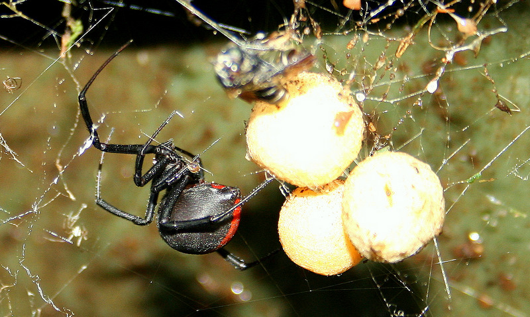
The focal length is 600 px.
Q: Say which is more distant from the camera: the spot at (475, 130) or the cream-colored egg sac near (307, 132).
A) the spot at (475, 130)
B) the cream-colored egg sac near (307, 132)
A: A)
Q: What distance separates the cluster of egg sacs from the camera?
A) 1.0 inches
B) 1.5 inches
C) 3.4 inches
D) 2.3 inches
A: D)
Q: How far is the cluster of egg sacs near (330, 201) away from the cream-colored egg sac near (307, 132)? Give it in inches.
A: 0.3 inches.
Q: Estimate the distance from the camera to the spot at (472, 103).
A) 1.7 inches
B) 3.1 inches
C) 1.0 inches
A: B)
Q: At what distance from the camera does the spot at (479, 256) appear?
A) 9.8 inches
B) 3.3 inches
C) 16.9 inches
D) 5.7 inches
A: B)
